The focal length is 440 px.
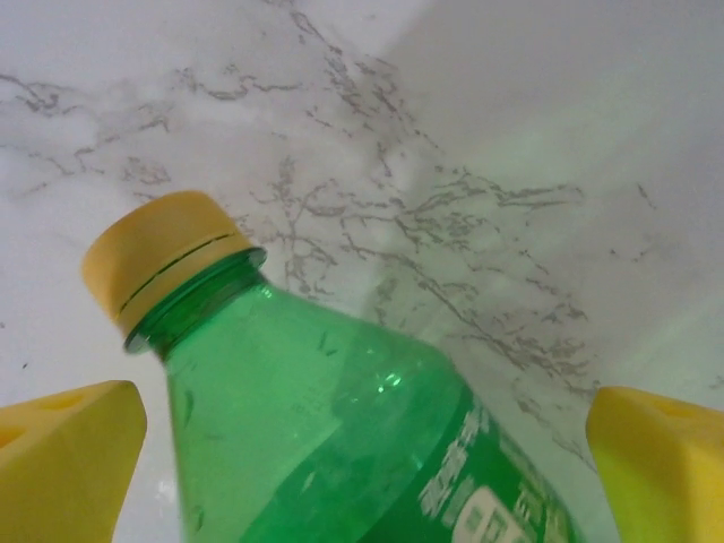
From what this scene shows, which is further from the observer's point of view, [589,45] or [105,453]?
[589,45]

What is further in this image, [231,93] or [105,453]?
[231,93]

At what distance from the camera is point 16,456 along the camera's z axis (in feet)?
0.210

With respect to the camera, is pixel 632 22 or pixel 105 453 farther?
pixel 632 22

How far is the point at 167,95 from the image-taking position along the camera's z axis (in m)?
0.121

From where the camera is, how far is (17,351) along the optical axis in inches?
5.05

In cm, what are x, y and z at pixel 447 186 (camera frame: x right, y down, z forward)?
(2.3, -2.2, 11.5)

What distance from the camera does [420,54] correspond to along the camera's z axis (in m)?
0.114

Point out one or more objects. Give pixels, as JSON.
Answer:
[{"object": "green bottle", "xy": [339, 430]}]

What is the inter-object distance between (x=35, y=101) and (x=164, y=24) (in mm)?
44

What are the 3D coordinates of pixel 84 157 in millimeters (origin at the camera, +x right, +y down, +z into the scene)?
(-78, -32, 124)

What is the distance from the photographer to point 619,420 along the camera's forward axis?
8.4 cm

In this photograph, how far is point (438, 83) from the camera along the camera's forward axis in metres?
0.114

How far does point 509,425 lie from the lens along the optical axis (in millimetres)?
115

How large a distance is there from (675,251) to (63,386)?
0.560 ft

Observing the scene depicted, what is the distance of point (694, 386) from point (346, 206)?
0.326 feet

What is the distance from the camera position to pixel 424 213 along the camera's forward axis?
0.379ft

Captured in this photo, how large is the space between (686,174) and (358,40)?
90mm
